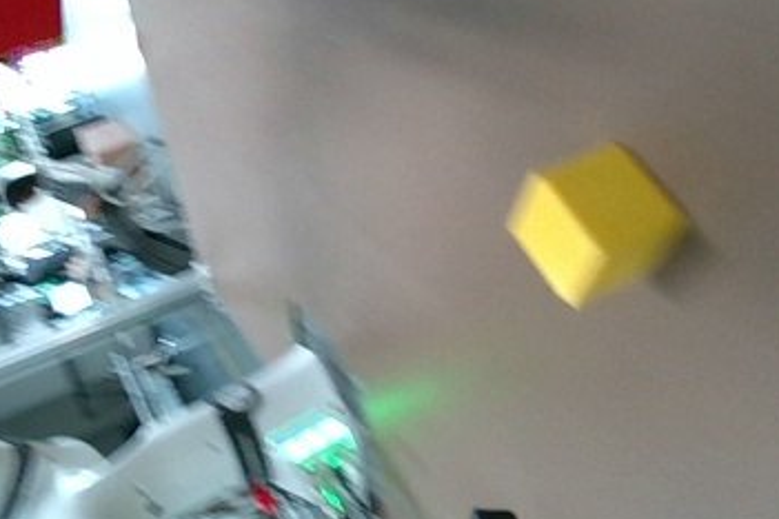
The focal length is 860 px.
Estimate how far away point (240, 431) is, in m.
0.98
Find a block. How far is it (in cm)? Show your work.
Position in the image: (595, 222)
Opposite edges: (535, 266), (652, 178)
Span in the image = √((652 - 535)² + (266 - 178)²) = 146 px
Actual span ≈ 6.5 cm
Depth = focal length · actual span / span in the image = 860 · 6.5 / 146 = 38.3 cm
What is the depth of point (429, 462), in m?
0.82
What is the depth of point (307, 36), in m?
0.72
